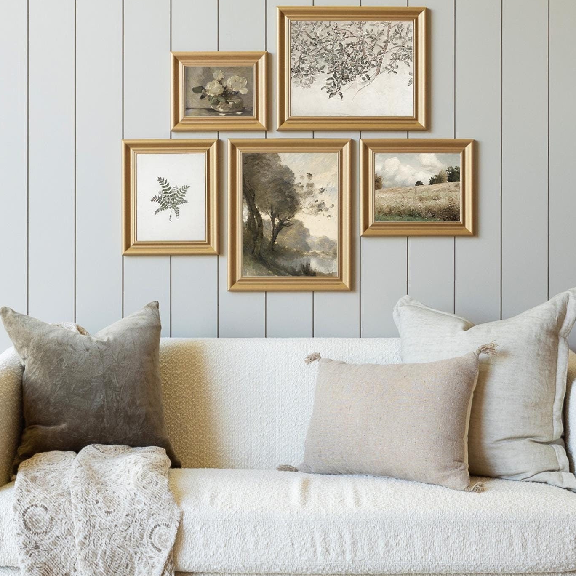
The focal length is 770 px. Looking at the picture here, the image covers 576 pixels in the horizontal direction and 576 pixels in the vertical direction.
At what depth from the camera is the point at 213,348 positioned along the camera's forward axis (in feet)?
7.79

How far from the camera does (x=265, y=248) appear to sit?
8.39ft

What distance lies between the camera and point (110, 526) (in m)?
1.74

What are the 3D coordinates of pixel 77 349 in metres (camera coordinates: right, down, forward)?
(-0.57, 0.17, 2.09)

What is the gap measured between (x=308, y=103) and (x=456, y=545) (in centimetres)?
147

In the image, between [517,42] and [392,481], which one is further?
[517,42]

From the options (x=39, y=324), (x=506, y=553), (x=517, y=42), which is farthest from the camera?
(x=517, y=42)

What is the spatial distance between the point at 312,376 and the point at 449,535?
0.73 meters

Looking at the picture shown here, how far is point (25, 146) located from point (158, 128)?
0.44 metres

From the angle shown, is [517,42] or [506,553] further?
[517,42]

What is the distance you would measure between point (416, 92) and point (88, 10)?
3.60 feet

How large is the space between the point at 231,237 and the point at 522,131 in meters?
1.01

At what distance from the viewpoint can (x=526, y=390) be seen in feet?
6.78

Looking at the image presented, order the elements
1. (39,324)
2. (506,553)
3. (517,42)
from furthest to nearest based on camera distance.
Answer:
(517,42) → (39,324) → (506,553)

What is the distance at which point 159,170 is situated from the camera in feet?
8.35

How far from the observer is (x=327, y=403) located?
6.86 feet

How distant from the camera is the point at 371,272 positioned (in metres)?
2.56

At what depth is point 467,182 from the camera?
253cm

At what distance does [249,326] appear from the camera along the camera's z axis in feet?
8.41

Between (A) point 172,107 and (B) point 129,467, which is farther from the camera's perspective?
(A) point 172,107

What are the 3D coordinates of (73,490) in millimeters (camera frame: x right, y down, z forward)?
(-499, 472, 1785)

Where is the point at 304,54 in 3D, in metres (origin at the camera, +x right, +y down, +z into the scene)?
(0.05, -0.76, 2.53)

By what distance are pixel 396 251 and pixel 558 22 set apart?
0.90 m
